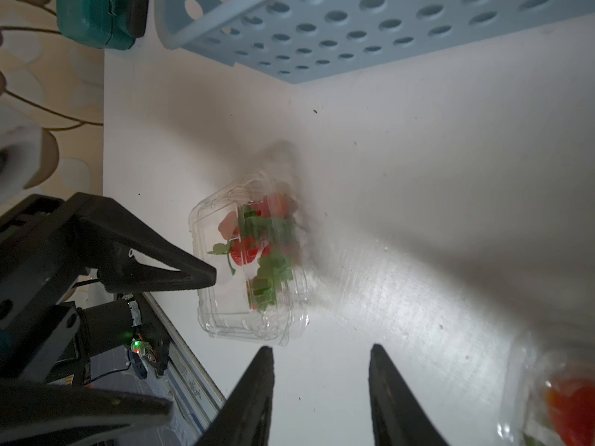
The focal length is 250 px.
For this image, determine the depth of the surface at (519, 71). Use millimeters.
97

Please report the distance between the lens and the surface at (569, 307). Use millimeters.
95

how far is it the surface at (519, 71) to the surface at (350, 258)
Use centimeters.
11.3

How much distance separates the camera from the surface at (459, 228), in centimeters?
11.6

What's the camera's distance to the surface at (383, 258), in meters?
0.142

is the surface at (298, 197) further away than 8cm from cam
Yes.

